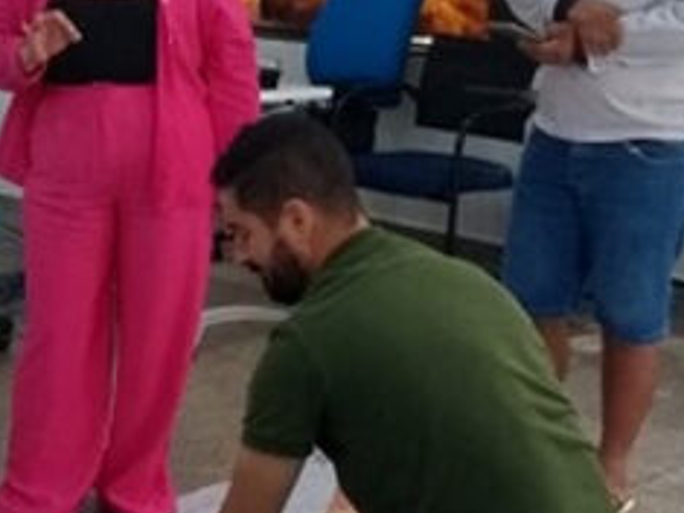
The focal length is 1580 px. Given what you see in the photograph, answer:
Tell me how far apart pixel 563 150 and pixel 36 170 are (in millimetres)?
1026

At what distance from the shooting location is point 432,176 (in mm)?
4824

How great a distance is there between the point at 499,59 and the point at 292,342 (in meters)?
3.42

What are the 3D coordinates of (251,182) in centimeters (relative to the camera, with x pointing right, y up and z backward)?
(-12, 10, -207)

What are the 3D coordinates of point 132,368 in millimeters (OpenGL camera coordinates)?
(-422, -225, -3148)

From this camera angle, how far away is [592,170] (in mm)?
3064

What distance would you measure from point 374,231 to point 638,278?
1134 mm

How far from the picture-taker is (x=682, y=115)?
3047 mm

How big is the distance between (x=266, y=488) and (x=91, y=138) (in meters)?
1.18

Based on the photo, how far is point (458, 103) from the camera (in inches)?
207

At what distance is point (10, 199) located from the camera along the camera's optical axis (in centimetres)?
605

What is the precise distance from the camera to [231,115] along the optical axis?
10.4ft

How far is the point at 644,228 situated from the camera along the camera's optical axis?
305 cm

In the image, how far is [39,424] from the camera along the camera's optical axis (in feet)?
10.1

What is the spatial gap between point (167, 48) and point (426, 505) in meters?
1.32

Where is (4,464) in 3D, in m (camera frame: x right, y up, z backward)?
(-0.77, -0.47, -3.54)

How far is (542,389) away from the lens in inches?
79.5
